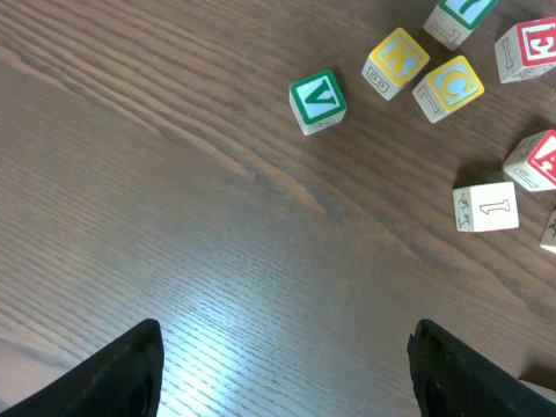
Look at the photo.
What's the distance to the spot at pixel [489, 163] from the camera position?
approximately 10.7 in
Tell me the distance from the camera to the spot at pixel [467, 210].
approximately 9.9 in
What depth does the camera see the spot at pixel [396, 364] at?
approximately 10.7 in
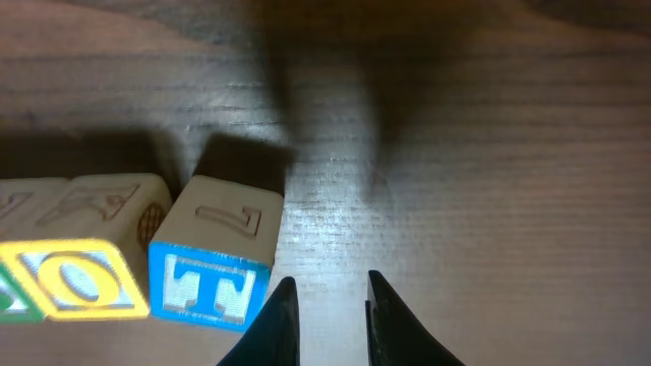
What's the distance to the spot at pixel [41, 294] from the camera position?
approximately 3.4 in
Tell me the distance from the camera to the spot at pixel [168, 140].
approximately 3.8 in
What depth does the camera see the spot at pixel [268, 54] at?
approximately 3.3 in
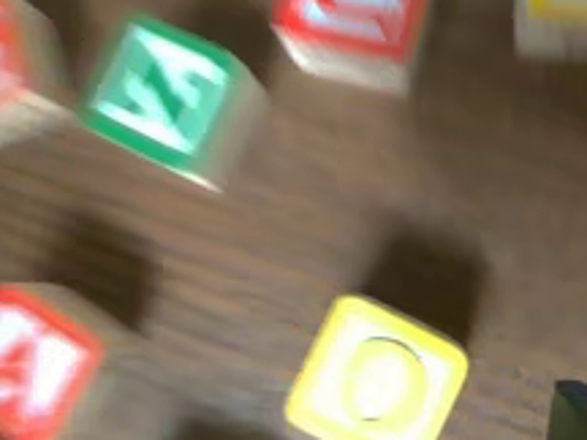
What's the distance to the spot at pixel [126, 191] from the camera position?
approximately 9.2 in
Tell me the distance from the camera to the spot at pixel [392, 378].
approximately 7.5 in
What depth does the camera see the spot at pixel [389, 74] at?
approximately 8.2 in
